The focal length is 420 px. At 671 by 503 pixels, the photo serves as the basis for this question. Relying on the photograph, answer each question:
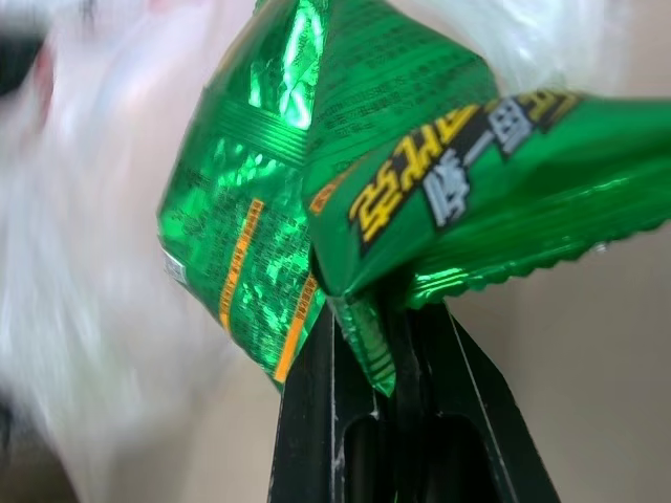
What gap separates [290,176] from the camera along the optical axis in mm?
101

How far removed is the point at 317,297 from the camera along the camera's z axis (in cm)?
9.5

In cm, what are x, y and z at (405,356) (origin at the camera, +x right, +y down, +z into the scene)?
(1.1, 1.6, 6.1)

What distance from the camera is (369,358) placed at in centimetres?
5.9

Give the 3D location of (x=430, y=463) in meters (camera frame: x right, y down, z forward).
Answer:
(0.015, 0.031, 0.060)

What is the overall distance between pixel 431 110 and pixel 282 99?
0.139 feet

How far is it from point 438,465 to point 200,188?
0.294ft

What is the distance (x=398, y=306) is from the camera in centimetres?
6.5

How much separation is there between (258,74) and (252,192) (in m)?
0.031

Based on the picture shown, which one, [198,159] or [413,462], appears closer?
[413,462]

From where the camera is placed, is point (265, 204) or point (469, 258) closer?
point (469, 258)

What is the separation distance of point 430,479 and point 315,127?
0.070m

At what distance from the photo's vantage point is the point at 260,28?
0.369ft

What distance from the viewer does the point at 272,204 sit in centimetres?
10.4

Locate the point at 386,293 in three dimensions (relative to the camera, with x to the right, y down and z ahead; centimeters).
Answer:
(0.9, 0.7, 6.5)

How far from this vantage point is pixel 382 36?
9.3 cm

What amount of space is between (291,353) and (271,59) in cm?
7.6

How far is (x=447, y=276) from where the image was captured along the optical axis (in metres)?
0.062

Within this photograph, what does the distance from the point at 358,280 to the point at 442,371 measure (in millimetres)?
21

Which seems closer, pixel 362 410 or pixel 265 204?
pixel 362 410

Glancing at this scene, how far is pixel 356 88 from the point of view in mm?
87
